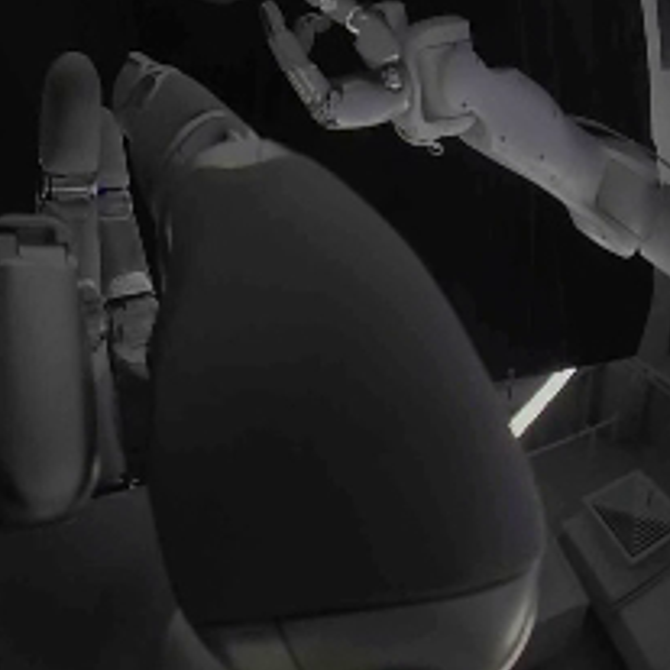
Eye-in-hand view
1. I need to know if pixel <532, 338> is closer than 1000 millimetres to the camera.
nope
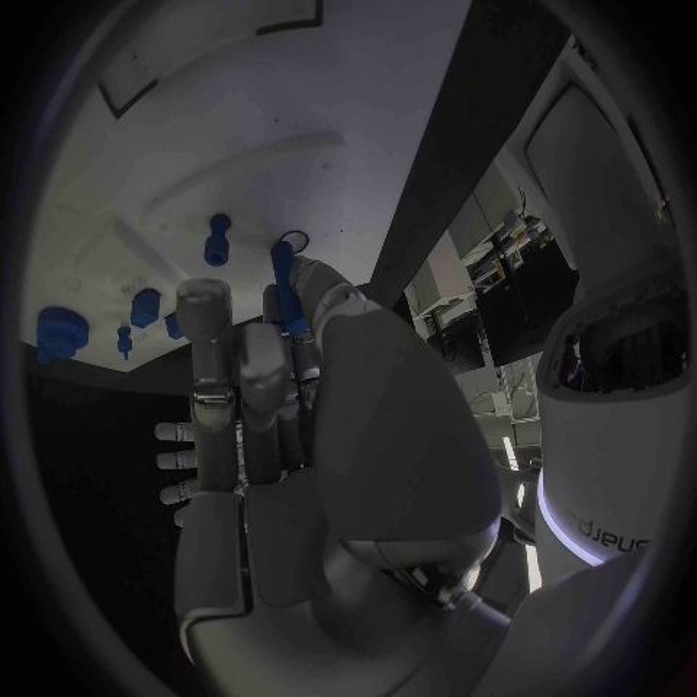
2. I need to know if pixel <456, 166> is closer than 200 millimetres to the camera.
yep
